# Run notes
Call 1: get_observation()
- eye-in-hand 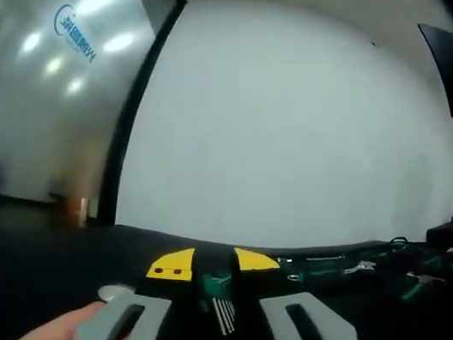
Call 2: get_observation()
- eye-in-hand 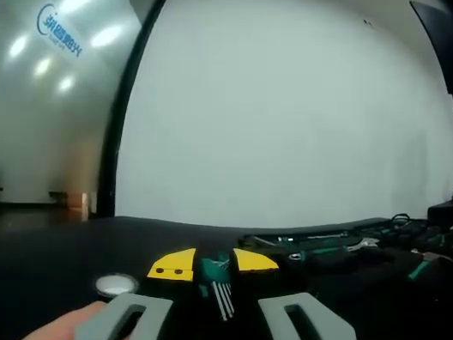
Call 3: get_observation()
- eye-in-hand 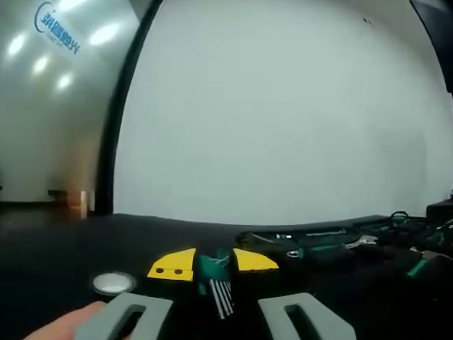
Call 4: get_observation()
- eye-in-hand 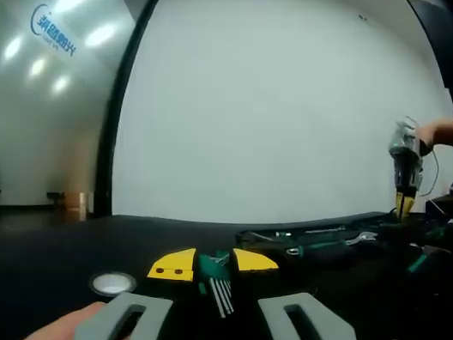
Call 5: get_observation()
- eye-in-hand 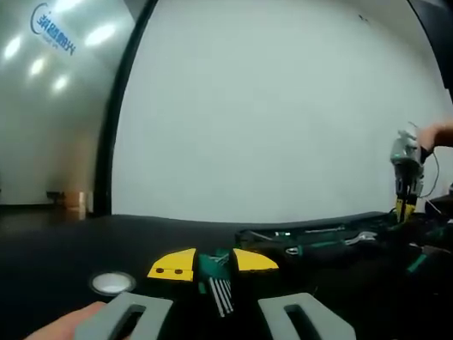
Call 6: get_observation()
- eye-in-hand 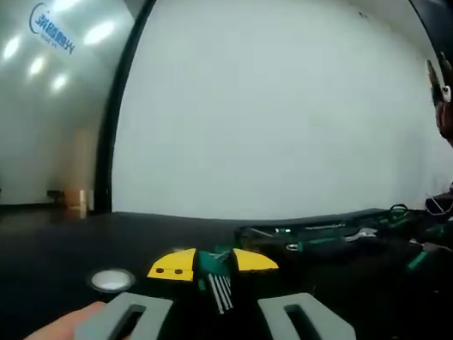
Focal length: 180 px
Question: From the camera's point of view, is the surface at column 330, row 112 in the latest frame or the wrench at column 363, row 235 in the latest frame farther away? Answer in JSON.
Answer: {"value": "surface at column 330, row 112 in the latest frame"}

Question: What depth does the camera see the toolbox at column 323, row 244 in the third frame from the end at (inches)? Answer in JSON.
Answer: {"value_in": 9.6}

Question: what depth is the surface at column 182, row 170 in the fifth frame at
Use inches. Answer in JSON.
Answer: {"value_in": 24.8}

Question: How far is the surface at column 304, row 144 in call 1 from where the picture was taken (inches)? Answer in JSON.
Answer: {"value_in": 26.9}

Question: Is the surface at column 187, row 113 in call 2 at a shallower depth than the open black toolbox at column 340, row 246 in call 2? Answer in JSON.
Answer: {"value": false}

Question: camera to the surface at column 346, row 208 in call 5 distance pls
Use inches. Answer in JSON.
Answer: {"value_in": 25.3}

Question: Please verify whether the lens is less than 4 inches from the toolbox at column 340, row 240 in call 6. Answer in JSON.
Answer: {"value": false}

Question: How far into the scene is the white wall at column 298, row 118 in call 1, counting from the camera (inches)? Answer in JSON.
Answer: {"value_in": 27.8}

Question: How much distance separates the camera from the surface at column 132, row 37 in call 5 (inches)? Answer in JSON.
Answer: {"value_in": 25.8}

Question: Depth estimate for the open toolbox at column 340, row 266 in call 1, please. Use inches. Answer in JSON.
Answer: {"value_in": 10.0}

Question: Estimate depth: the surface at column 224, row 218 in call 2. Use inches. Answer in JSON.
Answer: {"value_in": 24.5}

